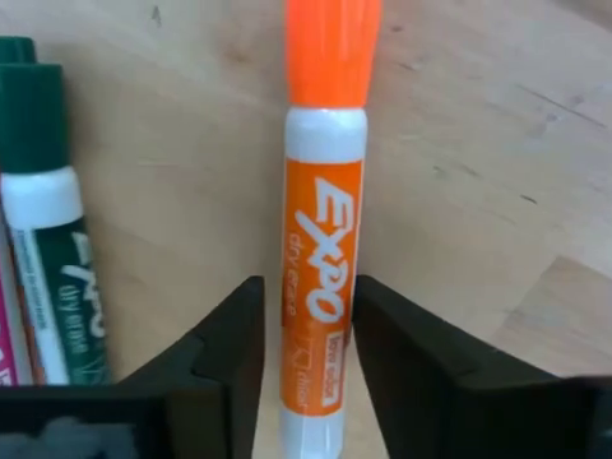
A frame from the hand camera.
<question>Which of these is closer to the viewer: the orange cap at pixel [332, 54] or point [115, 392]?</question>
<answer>point [115, 392]</answer>
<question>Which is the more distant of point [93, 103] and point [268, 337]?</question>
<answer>point [268, 337]</answer>
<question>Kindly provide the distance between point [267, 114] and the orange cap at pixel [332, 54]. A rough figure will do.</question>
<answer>0.02 m</answer>
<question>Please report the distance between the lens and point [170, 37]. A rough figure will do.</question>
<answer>0.09 m</answer>
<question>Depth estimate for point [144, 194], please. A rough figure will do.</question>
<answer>0.10 m</answer>
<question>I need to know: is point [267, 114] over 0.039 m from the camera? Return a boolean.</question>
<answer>true</answer>
